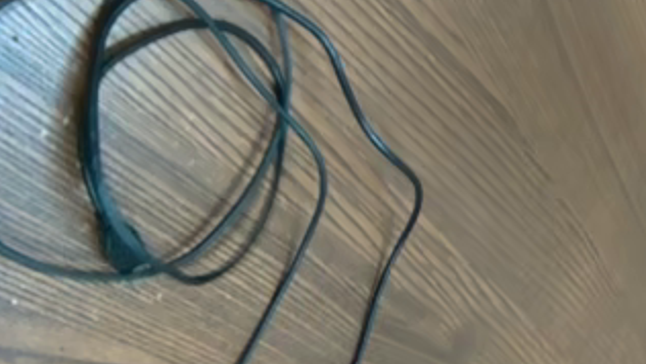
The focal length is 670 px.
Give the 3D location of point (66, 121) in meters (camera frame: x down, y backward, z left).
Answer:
(-0.025, -0.297, 0.108)

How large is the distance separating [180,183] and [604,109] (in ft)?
1.583

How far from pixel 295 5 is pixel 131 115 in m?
0.111

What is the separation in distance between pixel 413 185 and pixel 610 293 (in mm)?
426

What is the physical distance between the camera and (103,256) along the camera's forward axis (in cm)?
31.7

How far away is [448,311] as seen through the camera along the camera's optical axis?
0.525 meters

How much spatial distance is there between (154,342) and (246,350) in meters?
0.061

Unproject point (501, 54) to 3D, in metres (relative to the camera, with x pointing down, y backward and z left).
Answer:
(-0.099, -0.514, -0.140)

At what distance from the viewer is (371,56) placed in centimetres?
41.5

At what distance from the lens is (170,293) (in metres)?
0.346

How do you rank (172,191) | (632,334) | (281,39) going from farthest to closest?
(632,334)
(281,39)
(172,191)

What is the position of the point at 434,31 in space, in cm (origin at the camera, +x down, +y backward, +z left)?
(-10.1, -45.3, -7.6)

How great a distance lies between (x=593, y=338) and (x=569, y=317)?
88 millimetres

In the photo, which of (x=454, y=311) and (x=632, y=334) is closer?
(x=454, y=311)

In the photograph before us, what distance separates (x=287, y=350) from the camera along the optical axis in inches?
16.08

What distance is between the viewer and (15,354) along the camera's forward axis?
297 mm

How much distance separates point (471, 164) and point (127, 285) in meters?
0.285

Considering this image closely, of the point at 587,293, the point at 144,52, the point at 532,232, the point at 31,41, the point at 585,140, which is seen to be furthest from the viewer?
the point at 587,293

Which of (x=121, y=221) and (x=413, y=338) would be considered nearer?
(x=121, y=221)

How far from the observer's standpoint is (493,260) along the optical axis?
560mm

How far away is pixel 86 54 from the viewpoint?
299mm

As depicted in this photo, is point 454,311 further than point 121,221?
Yes

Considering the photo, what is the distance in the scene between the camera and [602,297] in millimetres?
748
